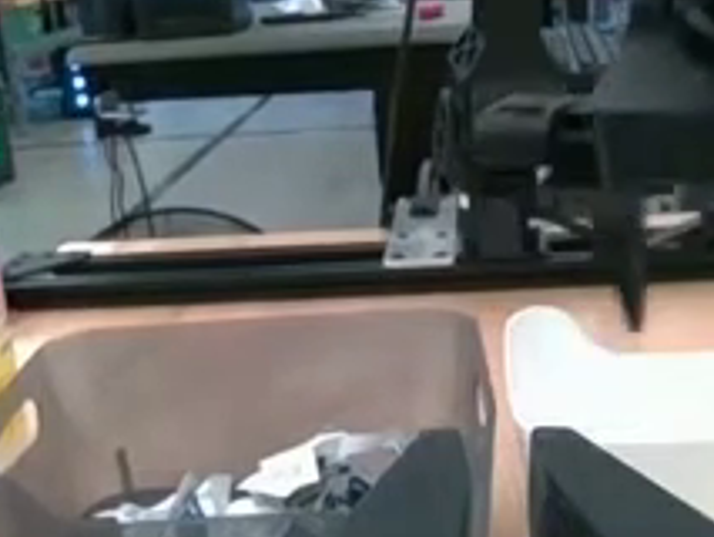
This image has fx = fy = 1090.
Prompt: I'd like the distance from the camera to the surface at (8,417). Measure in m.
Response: about 0.437 m

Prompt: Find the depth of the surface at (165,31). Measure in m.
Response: about 1.211 m

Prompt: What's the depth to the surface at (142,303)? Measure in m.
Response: about 0.800 m

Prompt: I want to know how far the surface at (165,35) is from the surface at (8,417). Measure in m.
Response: about 0.837 m

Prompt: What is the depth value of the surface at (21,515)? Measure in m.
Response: about 0.401 m

